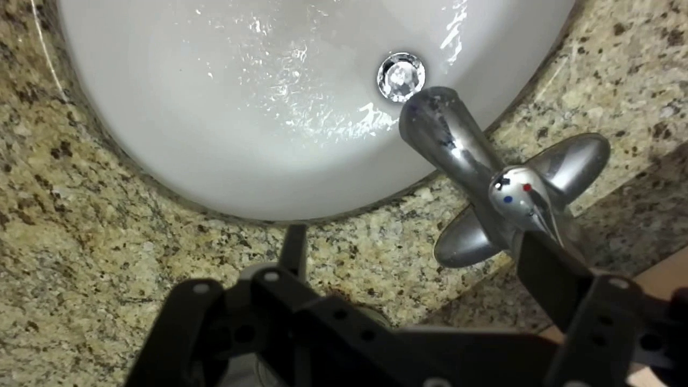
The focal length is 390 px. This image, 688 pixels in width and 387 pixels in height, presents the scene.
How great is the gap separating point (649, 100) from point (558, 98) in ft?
0.22

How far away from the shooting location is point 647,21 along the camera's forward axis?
0.896 feet

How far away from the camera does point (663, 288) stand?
253 millimetres

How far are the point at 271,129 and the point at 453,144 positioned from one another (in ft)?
0.61

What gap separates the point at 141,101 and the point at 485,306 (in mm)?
351

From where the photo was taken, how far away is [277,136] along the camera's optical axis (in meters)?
0.36

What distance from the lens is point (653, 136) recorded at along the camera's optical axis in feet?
1.02

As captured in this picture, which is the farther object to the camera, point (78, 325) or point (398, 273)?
point (78, 325)

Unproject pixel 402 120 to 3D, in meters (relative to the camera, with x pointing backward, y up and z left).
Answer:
(-0.248, 0.047, -0.037)

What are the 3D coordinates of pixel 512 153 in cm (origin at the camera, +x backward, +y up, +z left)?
(-31.7, 3.3, -13.6)

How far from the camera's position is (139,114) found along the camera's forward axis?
13.59 inches

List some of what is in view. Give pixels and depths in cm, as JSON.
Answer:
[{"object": "sink", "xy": [188, 156], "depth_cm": 37.1}]

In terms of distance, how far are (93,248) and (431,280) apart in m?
0.32

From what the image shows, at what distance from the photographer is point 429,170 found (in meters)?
0.34

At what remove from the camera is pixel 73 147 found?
323 mm

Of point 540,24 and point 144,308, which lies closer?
point 540,24

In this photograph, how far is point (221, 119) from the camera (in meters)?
0.36

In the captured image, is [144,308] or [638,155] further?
[144,308]
